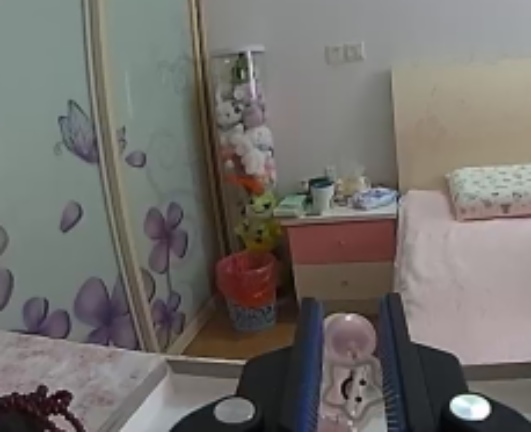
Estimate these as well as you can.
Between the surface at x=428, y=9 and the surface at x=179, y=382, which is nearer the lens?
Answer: surface at x=179, y=382
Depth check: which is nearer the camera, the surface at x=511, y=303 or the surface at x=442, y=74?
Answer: surface at x=511, y=303
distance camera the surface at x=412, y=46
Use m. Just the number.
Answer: 2.09
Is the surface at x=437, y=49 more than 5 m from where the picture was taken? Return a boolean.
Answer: False
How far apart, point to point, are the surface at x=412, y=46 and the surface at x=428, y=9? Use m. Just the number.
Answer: 0.19
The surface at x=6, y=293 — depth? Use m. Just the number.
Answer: 1.19
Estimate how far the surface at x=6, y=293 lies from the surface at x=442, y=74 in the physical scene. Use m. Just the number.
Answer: 1.85
